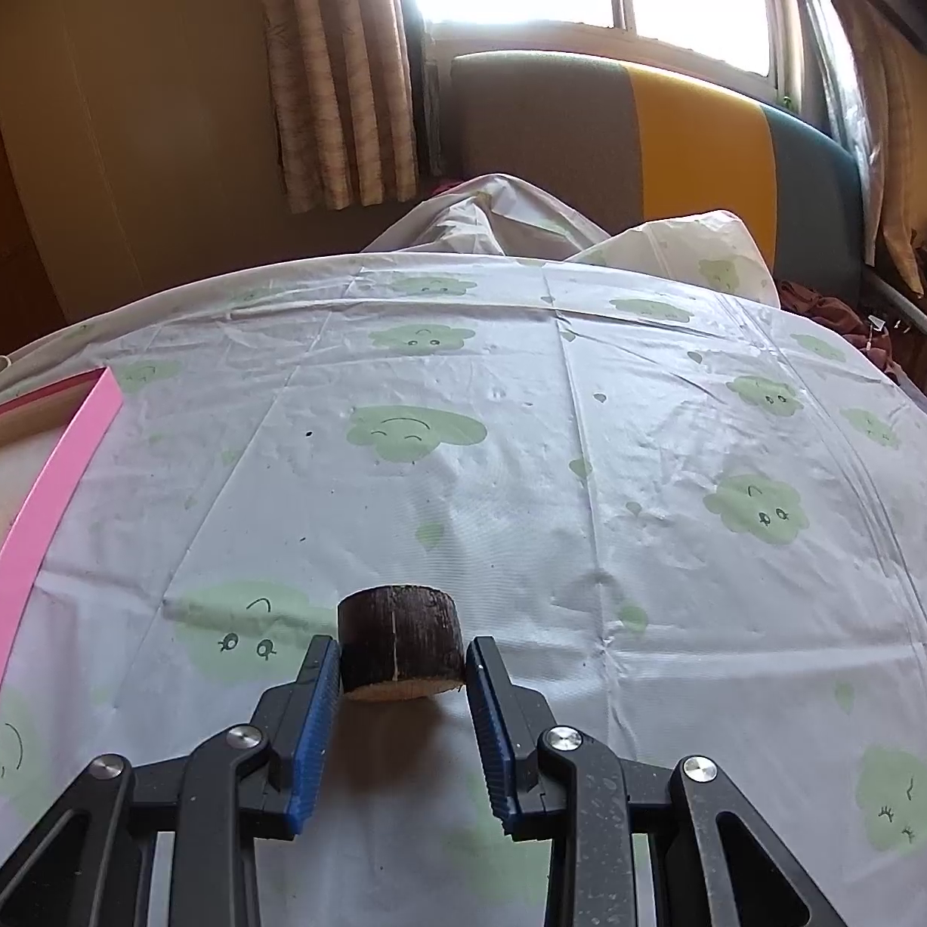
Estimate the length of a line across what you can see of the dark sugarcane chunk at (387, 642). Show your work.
Actual size ≈ 3.3 cm
Edges: (340, 645), (464, 639)
Size in the image = sqrt((464 - 340)^2 + (645 - 639)^2) = 124 px
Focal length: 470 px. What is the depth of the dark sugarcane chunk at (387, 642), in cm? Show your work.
Depth = focal length * actual size / size in the image = 470 * 3.3 / 124 = 12.5 cm
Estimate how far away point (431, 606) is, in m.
0.123
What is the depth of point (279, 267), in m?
0.398
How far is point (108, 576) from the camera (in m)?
0.182
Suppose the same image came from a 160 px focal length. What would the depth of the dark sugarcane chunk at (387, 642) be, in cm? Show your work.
Depth = focal length * actual size / size in the image = 160 * 3.3 / 124 = 4.3 cm
